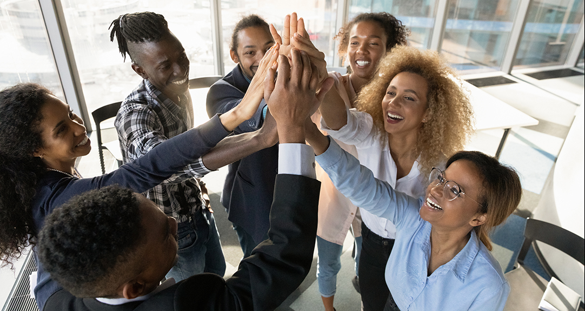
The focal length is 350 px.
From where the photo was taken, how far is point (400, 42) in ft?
7.68

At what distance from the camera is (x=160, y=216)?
0.89 m

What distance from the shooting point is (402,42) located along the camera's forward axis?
7.75ft

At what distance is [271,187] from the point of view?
1.85m

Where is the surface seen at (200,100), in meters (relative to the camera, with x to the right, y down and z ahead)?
(-1.09, -0.65, 4.11)

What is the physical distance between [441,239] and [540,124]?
5.29 metres

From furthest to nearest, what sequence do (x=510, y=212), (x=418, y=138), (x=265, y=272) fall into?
(x=418, y=138), (x=510, y=212), (x=265, y=272)

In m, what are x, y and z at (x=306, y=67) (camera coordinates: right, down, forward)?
(0.04, -0.26, 1.03)

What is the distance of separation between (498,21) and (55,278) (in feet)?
27.8

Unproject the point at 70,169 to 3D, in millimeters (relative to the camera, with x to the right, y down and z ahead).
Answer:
(-801, 51, 1250)

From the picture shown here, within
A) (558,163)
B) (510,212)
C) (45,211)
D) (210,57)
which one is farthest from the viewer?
(210,57)

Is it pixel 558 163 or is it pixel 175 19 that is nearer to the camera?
pixel 558 163

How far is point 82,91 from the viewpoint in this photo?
14.3 ft

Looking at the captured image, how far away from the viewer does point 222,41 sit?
5.37 m

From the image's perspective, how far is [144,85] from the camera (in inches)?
58.3

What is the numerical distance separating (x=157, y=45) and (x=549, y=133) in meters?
5.76

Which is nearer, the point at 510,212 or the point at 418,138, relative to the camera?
the point at 510,212

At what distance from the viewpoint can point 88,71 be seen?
438 centimetres

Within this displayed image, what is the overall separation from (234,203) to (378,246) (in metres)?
0.83

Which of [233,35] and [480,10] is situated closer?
[233,35]

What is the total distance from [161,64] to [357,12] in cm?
549

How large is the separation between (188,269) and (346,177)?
0.88 metres

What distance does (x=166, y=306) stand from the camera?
80cm
